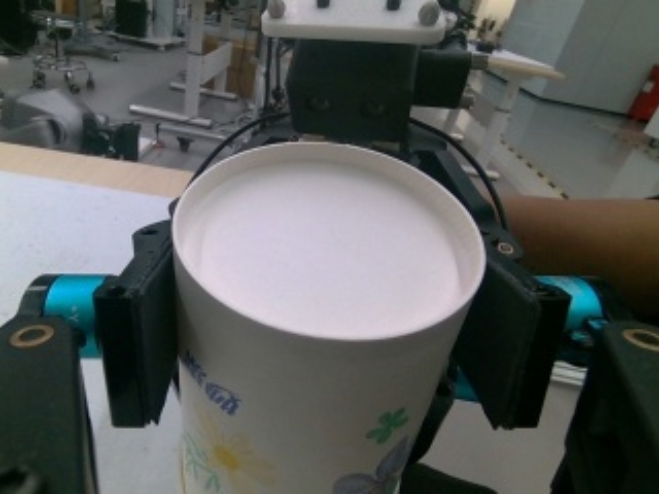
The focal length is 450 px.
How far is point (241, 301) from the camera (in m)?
0.074
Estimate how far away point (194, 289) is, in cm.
7.6
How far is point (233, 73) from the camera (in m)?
3.214
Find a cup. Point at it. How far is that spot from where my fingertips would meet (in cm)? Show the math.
Where the fingertips would meet: pixel (308, 276), depth ≈ 11.4 cm
Cup: pixel (328, 268), depth ≈ 7.9 cm
Ahead = object depth − fingertip depth = 7.9 − 11.4 = -3.5 cm
Right of the fingertips ≈ 0.1 cm
Down from the fingertips ≈ -0.4 cm
Total distance = √(ahead² + right² + down²) = √((-3.5)² + 0.1² + (-0.4)²) = 3.5 cm
